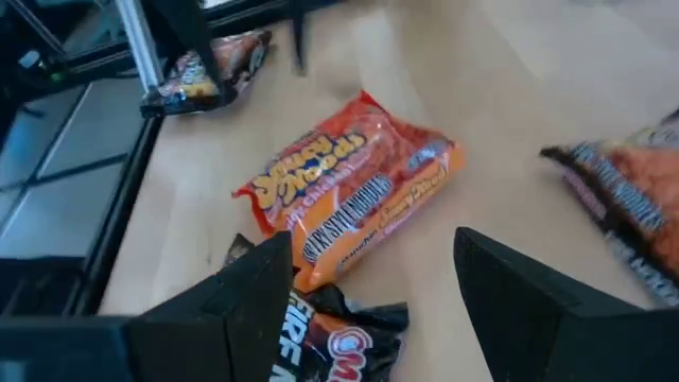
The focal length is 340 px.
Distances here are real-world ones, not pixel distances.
pixel 361,210 to pixel 158,145 straight line ... 26.9 centimeters
depth to pixel 470,258 ... 9.4 centimeters
depth reading for pixel 361,210 ... 20.4 centimeters
pixel 77,287 observed depth ... 26.9 centimeters
foreground pick, pixel 81,231 vs pixel 173,270 ... pixel 173,270
